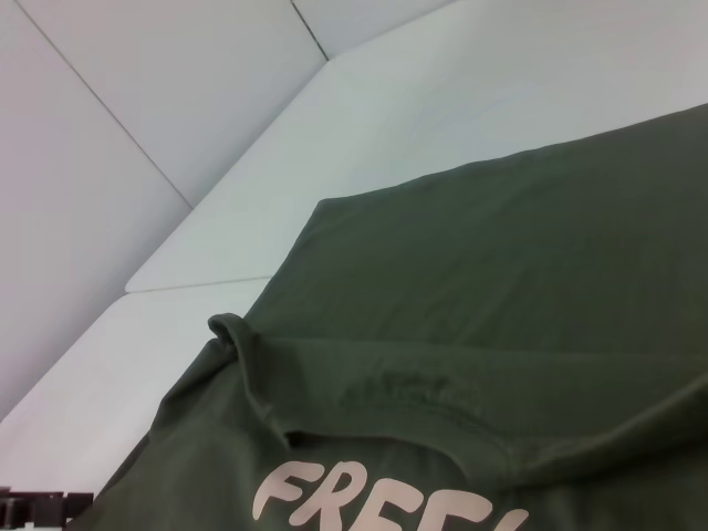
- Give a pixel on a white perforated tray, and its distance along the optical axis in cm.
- I can't tell, because I don't see any white perforated tray.
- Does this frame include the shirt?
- Yes
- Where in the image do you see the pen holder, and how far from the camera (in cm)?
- I can't answer that: there isn't a pen holder in the photo.
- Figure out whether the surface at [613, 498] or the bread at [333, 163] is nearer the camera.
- I can't see the bread here.
